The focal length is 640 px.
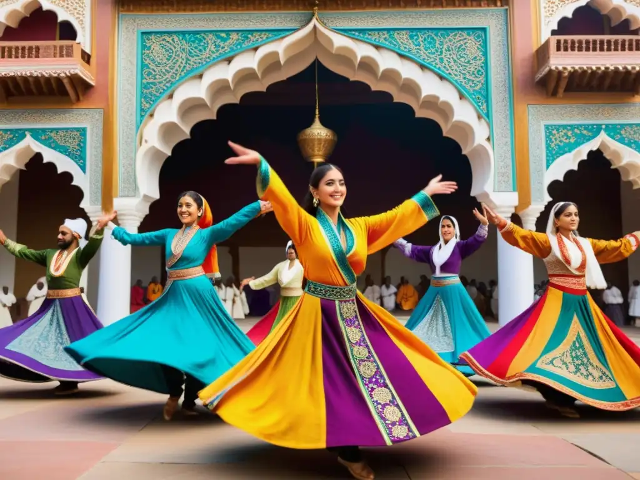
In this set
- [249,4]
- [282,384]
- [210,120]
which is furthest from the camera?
[210,120]

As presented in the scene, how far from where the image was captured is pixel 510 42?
22.1 ft

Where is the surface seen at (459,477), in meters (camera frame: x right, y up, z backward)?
(0.47, -0.79, -2.14)

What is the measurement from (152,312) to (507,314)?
4.37 metres

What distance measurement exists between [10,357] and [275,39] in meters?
4.32

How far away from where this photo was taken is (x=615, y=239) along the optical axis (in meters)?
11.5

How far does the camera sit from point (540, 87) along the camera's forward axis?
666cm

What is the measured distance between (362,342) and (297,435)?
0.42 metres

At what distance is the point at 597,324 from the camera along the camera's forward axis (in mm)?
3322

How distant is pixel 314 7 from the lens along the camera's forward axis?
6.73 metres

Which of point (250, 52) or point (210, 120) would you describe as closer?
point (250, 52)

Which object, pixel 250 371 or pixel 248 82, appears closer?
pixel 250 371

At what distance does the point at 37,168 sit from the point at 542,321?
9.70m

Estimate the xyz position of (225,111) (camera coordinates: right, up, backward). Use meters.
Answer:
(-1.66, 2.25, -11.20)

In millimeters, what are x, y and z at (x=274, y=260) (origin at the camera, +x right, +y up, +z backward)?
(-892, -394, -12391)

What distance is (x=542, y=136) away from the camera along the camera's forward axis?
6.62m

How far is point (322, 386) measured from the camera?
2.16 metres

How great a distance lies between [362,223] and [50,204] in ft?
31.6

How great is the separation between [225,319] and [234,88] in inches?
169

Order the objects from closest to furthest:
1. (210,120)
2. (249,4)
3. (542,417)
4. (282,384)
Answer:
1. (282,384)
2. (542,417)
3. (249,4)
4. (210,120)

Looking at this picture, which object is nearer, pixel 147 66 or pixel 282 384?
pixel 282 384

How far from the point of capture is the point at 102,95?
675 centimetres

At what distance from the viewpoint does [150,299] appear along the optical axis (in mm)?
11695
